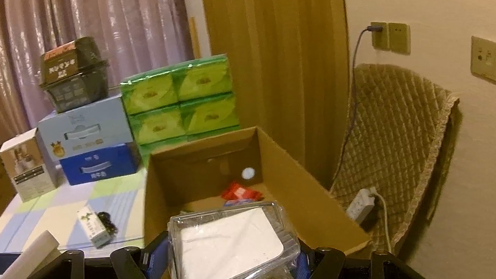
If this image had been mistakenly mirrored left-to-right, on which side of the white insert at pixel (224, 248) would the power strip appear, left or right?
left

To make the white insert as far from the camera as the power strip, which way would the white insert need to move, away from the camera or toward the camera?
away from the camera

Suppose the white insert exactly fills one box and the small container at pixel (87, 87) exactly fills another. Which box holds the small container at pixel (87, 87), the smaller box or the bigger box?
the bigger box

Suppose the white insert gets the label 'smaller item' and the cardboard box at pixel (99, 124) gets 'larger item'. Is that labeling mistaken?
no

If paper is unrolled rightward across the image from beyond both, which of the white insert or the power strip vanishes under it second?
the power strip

